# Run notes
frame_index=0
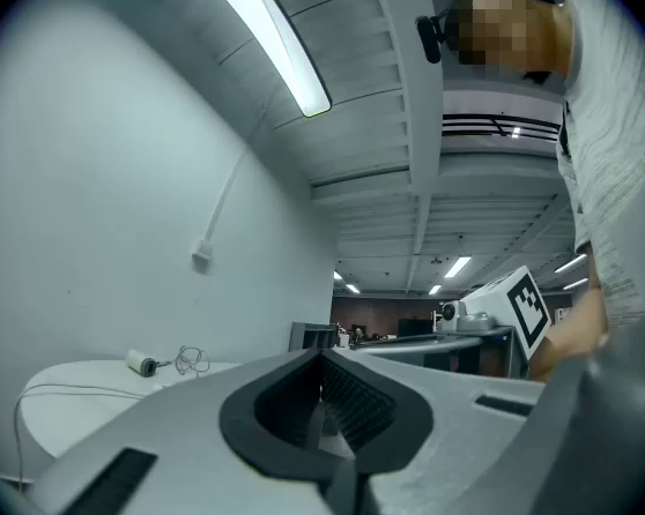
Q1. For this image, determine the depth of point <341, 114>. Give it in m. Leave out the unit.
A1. 1.21

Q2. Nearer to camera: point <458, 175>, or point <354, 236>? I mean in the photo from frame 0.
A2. point <458, 175>

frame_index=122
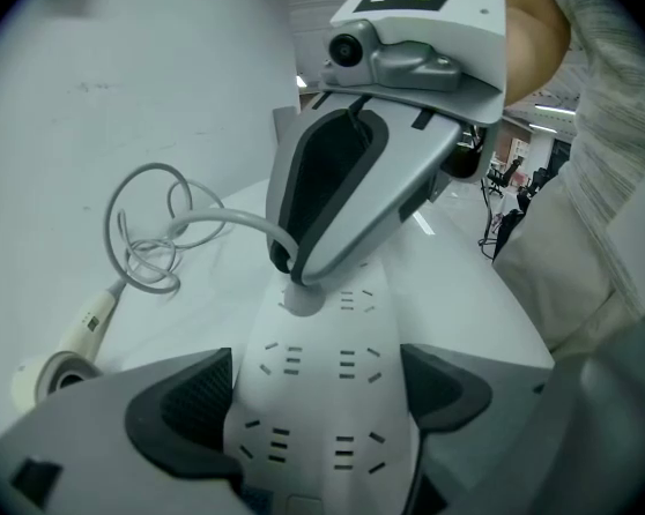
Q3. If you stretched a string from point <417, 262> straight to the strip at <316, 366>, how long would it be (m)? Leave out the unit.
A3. 0.15

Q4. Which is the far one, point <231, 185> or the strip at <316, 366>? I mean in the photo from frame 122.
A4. point <231, 185>

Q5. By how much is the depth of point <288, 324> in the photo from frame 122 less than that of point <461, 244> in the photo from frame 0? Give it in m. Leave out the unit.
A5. 2.68

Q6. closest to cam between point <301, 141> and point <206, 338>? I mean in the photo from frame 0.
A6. point <206, 338>

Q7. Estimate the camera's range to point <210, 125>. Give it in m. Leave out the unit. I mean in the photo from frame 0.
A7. 0.80

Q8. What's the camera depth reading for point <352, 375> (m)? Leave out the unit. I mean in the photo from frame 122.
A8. 0.08

